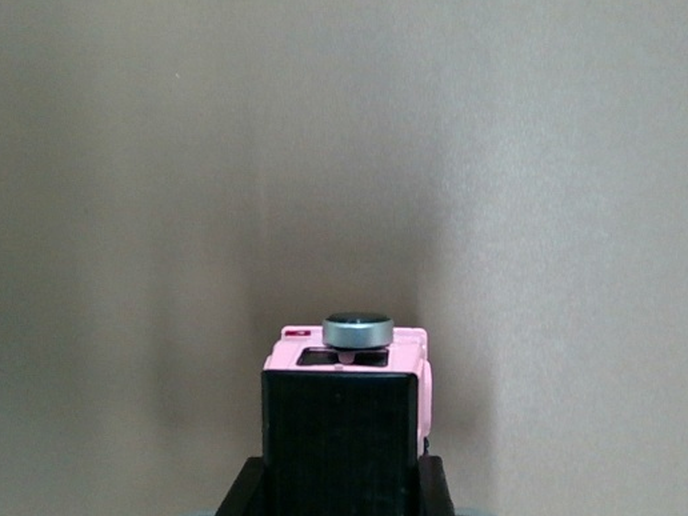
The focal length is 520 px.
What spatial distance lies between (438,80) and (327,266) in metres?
0.072

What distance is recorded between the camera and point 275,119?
0.181 meters

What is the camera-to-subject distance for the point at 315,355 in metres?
0.140

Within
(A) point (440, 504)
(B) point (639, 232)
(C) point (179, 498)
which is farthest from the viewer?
(C) point (179, 498)

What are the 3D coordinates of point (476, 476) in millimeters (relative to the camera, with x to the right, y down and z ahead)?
(47, 78, 177)

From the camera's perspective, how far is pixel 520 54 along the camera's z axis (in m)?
0.170

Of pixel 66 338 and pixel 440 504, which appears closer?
pixel 440 504

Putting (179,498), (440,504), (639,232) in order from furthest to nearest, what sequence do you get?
(179,498) → (639,232) → (440,504)

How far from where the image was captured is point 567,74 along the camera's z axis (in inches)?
6.61

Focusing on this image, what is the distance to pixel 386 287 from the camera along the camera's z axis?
178 mm

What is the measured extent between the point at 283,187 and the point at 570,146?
97 millimetres

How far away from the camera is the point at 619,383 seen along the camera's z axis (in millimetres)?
169

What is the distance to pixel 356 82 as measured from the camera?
0.581 feet

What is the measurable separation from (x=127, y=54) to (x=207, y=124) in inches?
1.46

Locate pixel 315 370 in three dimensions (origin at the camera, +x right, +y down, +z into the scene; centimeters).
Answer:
(-0.7, 2.9, 13.1)

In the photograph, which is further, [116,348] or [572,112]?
[116,348]

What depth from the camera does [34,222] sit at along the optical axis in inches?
7.63

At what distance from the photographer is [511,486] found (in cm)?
17.5

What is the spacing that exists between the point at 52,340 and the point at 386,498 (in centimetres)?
13.9

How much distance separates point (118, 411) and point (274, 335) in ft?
0.218

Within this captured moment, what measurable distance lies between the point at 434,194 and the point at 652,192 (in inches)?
2.84

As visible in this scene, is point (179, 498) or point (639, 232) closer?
point (639, 232)

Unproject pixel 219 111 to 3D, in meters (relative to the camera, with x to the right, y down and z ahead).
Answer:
(-0.043, -0.050, 0.184)
